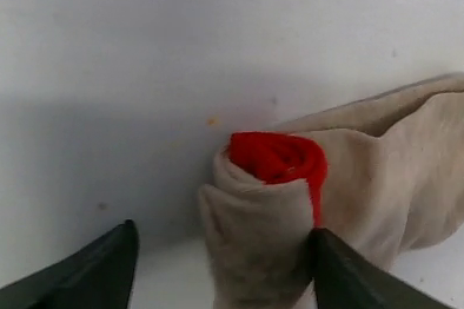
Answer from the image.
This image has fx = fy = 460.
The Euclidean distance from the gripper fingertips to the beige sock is 8.5 centimetres.
